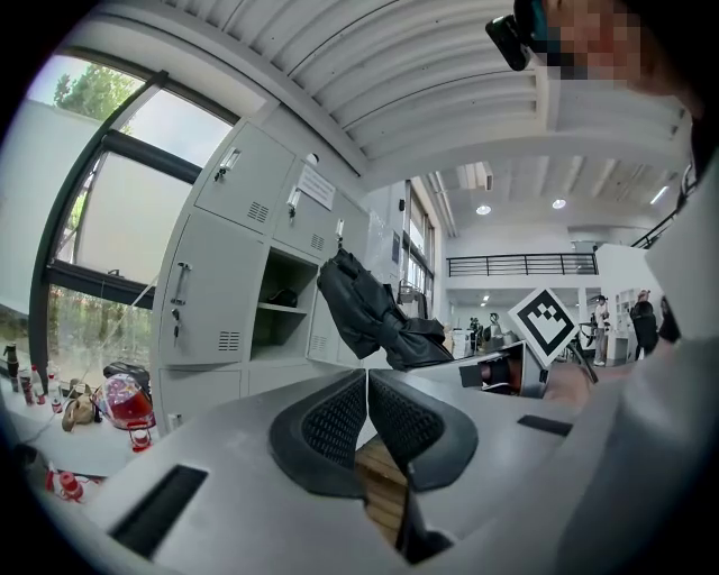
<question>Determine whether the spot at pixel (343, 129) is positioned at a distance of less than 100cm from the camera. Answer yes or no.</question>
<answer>no</answer>
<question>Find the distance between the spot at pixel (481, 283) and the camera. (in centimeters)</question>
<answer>593.8cm</answer>
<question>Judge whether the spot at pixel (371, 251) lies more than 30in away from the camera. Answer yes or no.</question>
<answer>yes</answer>
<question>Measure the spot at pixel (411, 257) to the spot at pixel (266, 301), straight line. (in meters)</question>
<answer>3.821m</answer>
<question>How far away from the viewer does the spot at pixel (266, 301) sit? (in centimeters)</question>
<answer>86.0cm</answer>
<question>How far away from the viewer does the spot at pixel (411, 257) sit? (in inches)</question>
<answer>163.0in</answer>
